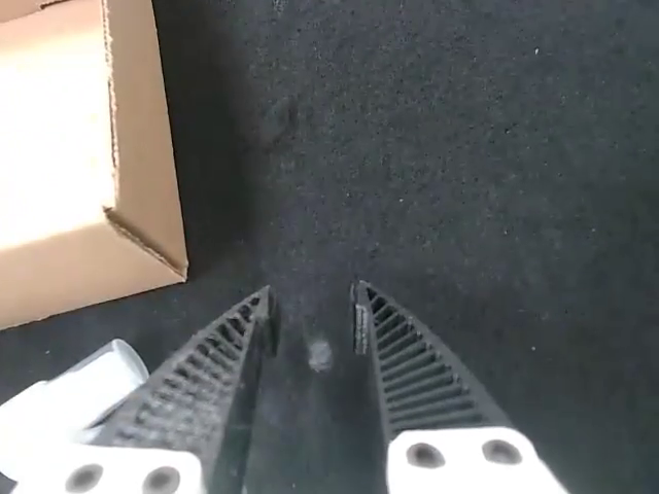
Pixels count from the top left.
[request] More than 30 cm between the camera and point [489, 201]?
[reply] no
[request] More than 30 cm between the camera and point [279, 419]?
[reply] no
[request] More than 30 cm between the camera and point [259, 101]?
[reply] no
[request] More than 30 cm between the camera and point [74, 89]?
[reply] no
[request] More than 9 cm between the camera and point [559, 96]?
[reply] yes
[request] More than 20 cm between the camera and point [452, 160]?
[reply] no
